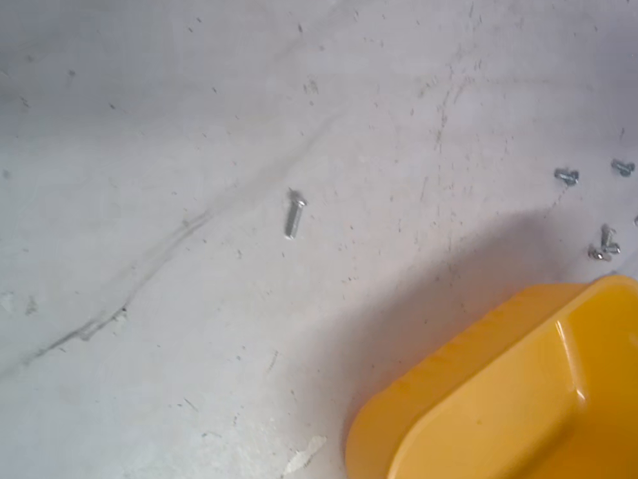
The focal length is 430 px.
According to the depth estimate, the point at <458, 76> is 0.337 m from the camera.
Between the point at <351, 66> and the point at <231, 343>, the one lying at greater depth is the point at <351, 66>.
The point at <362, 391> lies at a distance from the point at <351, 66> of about 0.203 m.
